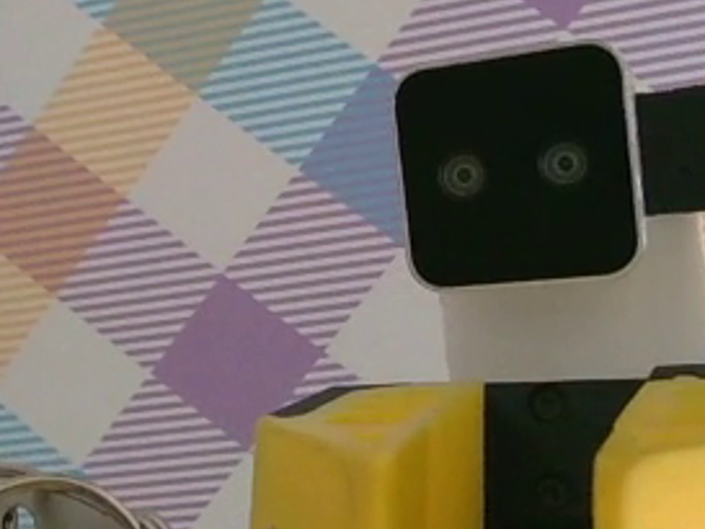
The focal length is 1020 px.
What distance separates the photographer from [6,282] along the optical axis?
712 mm

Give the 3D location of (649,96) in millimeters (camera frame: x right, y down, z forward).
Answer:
(51, -29, 181)

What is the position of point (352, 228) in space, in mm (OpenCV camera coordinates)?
(-1, -24, 687)

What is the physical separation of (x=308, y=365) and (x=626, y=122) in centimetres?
52.8

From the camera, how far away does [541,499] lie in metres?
0.17

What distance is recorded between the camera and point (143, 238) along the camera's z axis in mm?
701

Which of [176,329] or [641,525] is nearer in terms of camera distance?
[641,525]

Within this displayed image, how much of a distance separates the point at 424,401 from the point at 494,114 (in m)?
0.06

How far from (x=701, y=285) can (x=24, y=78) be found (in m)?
0.61

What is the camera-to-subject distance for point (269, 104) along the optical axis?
689mm

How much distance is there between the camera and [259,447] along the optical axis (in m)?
0.12

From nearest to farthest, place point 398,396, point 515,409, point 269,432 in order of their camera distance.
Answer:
point 269,432 → point 398,396 → point 515,409

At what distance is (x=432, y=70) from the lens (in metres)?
0.18

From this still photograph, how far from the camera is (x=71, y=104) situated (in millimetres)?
703

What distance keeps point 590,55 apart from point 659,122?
17mm

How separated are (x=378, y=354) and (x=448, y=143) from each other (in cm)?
51.0

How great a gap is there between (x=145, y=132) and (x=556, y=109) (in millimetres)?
552

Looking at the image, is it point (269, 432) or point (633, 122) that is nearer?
point (269, 432)

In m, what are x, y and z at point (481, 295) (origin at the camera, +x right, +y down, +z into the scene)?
(0.024, 0.006, 0.193)

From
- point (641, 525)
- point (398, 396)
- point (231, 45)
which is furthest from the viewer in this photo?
point (231, 45)

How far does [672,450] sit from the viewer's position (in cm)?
9.8

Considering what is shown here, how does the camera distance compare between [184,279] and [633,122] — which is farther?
[184,279]

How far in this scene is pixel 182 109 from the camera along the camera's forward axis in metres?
0.69
